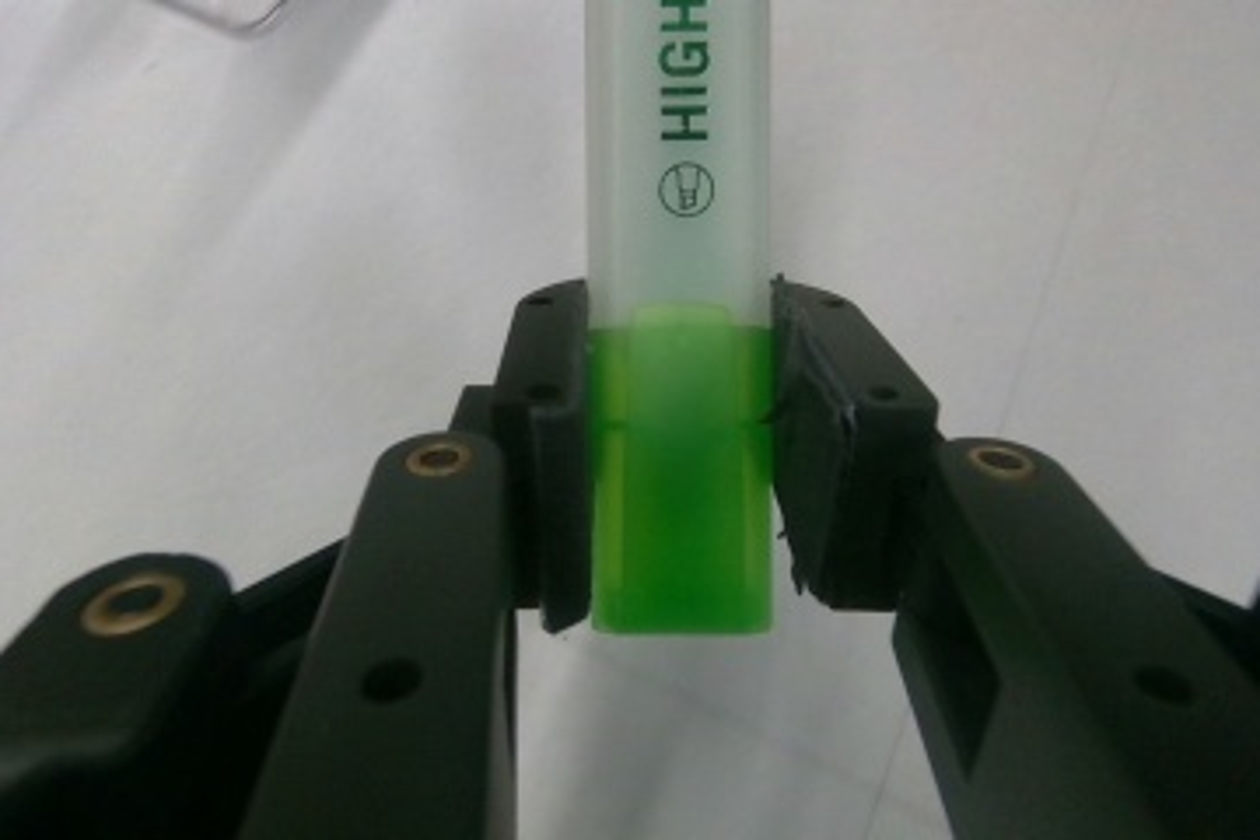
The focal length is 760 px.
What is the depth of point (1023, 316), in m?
0.17
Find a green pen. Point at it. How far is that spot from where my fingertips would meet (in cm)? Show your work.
Where the fingertips would meet: pixel (660, 387), depth ~ 10.8 cm
Green pen: pixel (673, 50), depth ~ 8.8 cm
Ahead = object depth - fingertip depth = 8.8 - 10.8 = -2.0 cm
Right of the fingertips ~ 0.1 cm
Down from the fingertips ~ -3.9 cm
Total distance = sqrt(ahead**2 + right**2 + down**2) = sqrt((-2.0)**2 + 0.1**2 + (-3.9)**2) = 4.4 cm
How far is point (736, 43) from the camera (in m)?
0.09
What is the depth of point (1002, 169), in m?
0.18
